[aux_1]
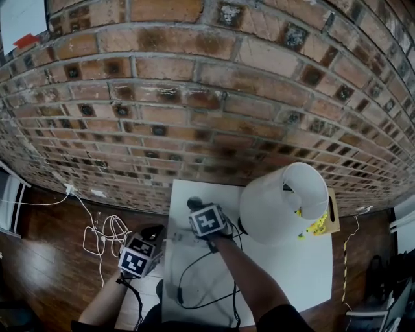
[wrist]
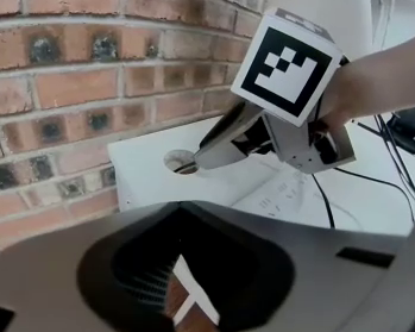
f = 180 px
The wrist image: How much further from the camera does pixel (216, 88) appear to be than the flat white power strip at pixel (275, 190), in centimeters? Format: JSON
{"result_cm": 14.6}
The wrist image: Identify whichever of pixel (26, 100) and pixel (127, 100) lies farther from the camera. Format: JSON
{"result": "pixel (127, 100)"}
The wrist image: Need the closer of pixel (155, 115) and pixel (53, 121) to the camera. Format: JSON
{"result": "pixel (53, 121)"}
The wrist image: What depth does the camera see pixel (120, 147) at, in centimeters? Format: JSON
{"result_cm": 26.8}
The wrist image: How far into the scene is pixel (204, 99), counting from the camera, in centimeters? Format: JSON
{"result_cm": 36.7}
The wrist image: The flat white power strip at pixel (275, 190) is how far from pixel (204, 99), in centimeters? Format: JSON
{"result_cm": 23.9}
